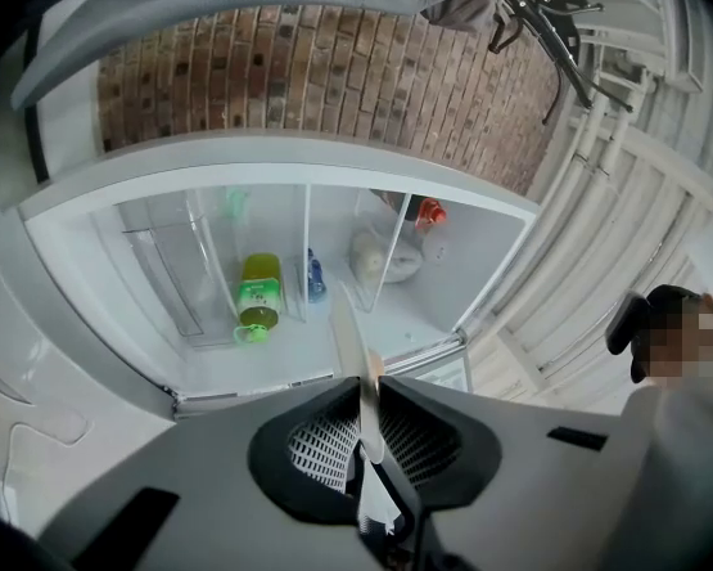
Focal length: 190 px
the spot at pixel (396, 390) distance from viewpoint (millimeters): 84
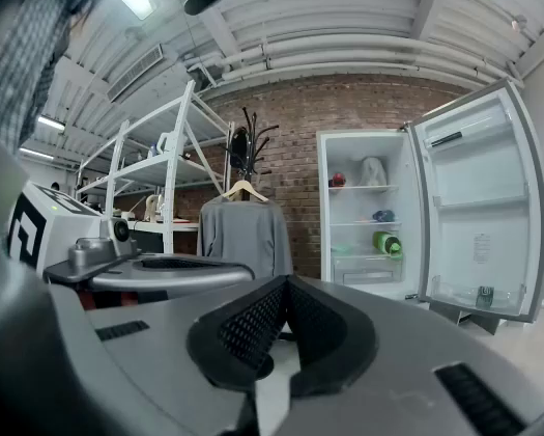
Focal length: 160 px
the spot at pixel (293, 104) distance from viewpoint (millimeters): 1214
